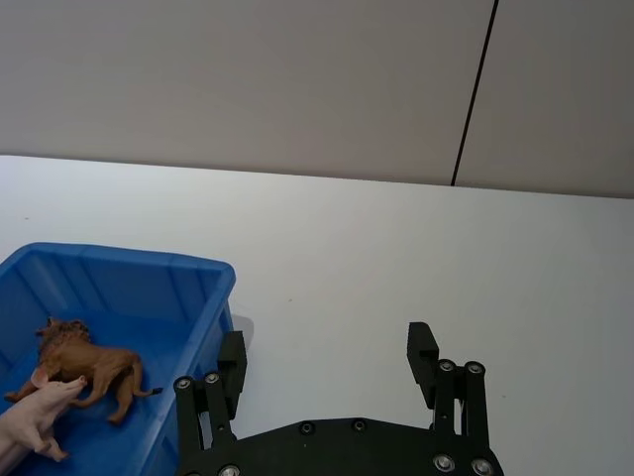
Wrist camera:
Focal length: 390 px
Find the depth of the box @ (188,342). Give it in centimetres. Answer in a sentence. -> The estimated depth of the box @ (188,342) from the camera is 24.0 cm.
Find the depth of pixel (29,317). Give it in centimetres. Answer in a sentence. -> The estimated depth of pixel (29,317) from the camera is 30.9 cm.
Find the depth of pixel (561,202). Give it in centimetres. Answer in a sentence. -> The estimated depth of pixel (561,202) from the camera is 46.6 cm.
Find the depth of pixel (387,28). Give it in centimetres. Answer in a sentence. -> The estimated depth of pixel (387,28) from the camera is 40.0 cm.
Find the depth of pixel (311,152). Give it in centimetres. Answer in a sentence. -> The estimated depth of pixel (311,152) from the camera is 50.4 cm.
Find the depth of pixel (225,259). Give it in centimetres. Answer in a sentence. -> The estimated depth of pixel (225,259) from the camera is 40.2 cm.
